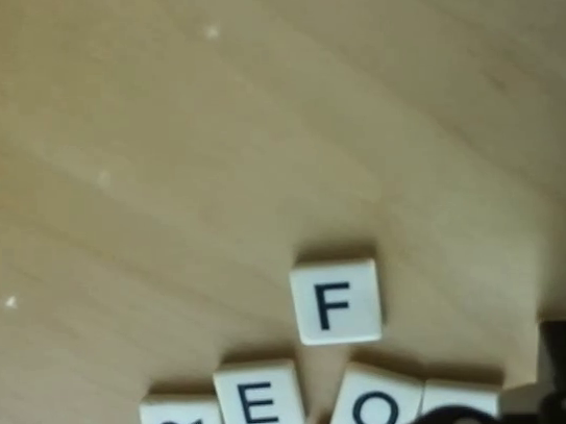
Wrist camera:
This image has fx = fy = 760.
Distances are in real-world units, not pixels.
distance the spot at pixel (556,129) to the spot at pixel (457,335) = 5.2cm
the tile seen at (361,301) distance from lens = 16.8cm
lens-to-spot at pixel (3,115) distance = 17.7cm
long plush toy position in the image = long plush toy not found
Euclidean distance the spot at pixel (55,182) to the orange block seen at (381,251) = not in the image
